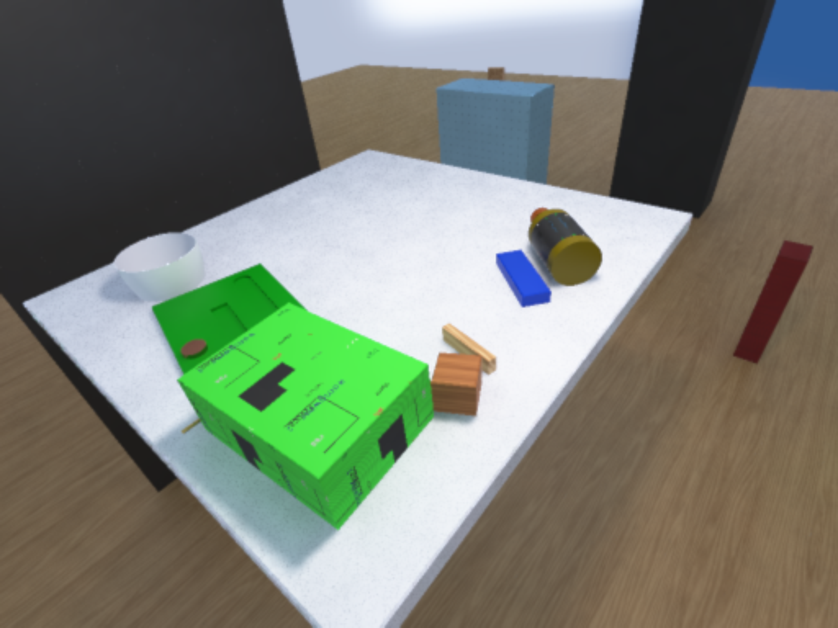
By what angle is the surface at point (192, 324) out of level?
0°.
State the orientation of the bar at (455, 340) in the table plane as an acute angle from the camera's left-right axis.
53°.
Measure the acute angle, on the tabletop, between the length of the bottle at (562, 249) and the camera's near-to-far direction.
3°.
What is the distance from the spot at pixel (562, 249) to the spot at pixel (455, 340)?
17 cm.
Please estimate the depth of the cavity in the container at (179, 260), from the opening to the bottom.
5 cm.
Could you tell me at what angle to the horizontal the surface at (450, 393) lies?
89°.
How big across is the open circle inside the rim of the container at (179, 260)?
10 cm.
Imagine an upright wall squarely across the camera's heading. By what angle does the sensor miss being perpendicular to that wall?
52°.
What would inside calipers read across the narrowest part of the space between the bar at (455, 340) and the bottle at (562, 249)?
15 cm.
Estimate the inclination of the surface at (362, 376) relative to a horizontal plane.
0°.
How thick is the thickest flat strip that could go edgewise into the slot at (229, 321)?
2 cm.
